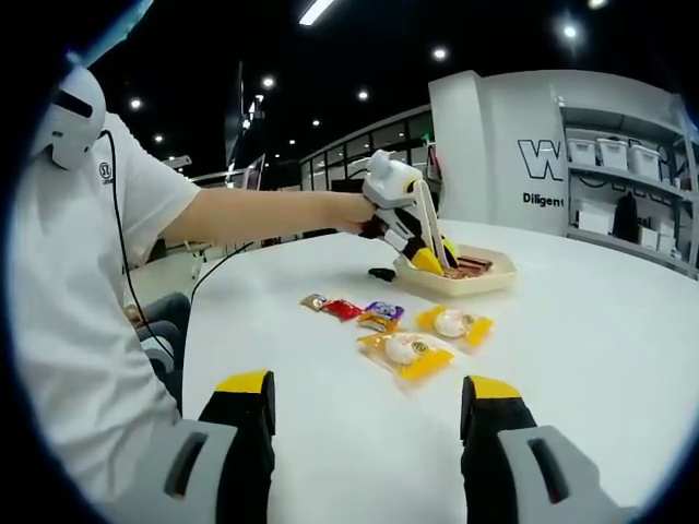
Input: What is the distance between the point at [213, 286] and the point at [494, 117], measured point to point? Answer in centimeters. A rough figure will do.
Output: 304 centimeters
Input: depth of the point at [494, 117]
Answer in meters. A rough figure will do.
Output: 1.92 meters
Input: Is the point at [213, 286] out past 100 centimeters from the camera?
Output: No
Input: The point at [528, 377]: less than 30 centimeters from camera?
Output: Yes
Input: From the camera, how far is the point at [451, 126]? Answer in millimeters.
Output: 2204 millimeters
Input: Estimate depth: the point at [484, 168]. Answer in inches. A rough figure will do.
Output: 83 inches
